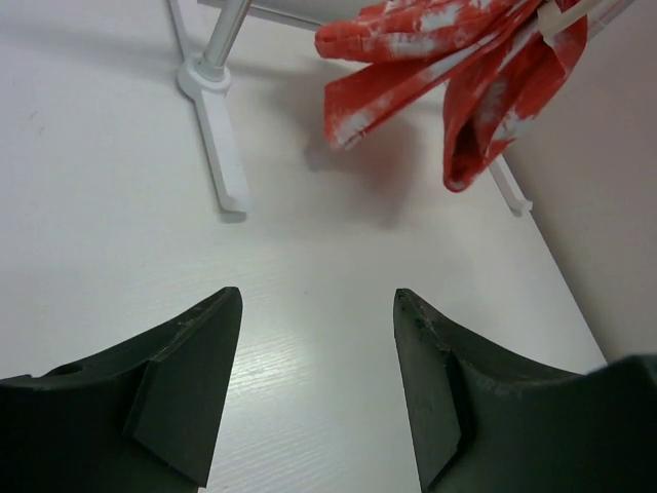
Is the trousers at (431,62) more in the foreground than point (123,373)?
A) Yes B) No

B)

is point (416,385) more distant from the lens than point (574,55)
A) No B) Yes

A)

Need depth of point (410,301) from the camera.
A) 125 mm B) 259 mm

A)

Which lies at the greater depth: point (503,17) or point (592,225)?
A) point (503,17) B) point (592,225)

B)

So is point (374,283) further from the camera than 200 mm, would you say?
A) No B) Yes

B)

